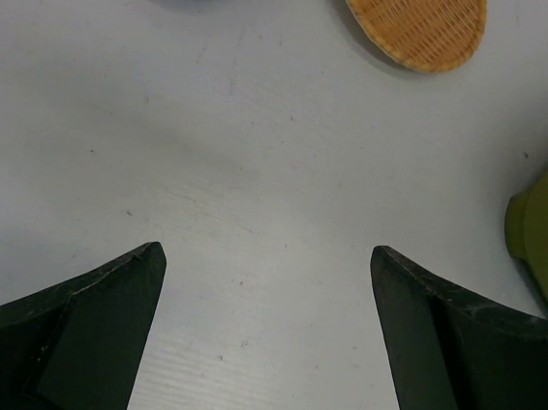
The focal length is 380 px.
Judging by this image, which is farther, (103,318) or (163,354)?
(163,354)

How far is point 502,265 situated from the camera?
1.287 ft

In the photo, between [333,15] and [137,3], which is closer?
[137,3]

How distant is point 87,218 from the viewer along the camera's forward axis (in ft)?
0.819

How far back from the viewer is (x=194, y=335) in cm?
26.9

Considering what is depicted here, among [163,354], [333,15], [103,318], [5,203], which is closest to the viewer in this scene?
[103,318]

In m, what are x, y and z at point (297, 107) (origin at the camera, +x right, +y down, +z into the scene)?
(0.020, -0.080, 0.316)

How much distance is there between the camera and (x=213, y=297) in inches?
10.88

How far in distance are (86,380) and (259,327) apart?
0.205 m

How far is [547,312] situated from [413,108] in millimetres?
277

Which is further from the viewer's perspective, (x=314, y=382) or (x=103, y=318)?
(x=314, y=382)

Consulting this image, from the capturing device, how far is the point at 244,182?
293 millimetres

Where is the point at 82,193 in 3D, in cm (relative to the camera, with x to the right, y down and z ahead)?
(-12.5, -0.7, 25.0)

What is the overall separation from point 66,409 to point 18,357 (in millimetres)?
23

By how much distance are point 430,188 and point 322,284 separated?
0.482 feet

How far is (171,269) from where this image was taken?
0.267m

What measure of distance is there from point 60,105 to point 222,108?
10.9 cm

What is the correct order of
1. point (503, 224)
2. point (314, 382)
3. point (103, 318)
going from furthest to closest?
point (503, 224)
point (314, 382)
point (103, 318)

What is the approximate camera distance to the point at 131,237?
25.9 cm

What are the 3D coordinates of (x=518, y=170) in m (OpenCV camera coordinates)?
(0.271, -0.038, 0.414)

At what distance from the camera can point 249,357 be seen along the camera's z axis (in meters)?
0.282

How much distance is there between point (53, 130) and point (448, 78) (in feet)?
1.176

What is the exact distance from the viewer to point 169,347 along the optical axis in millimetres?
262
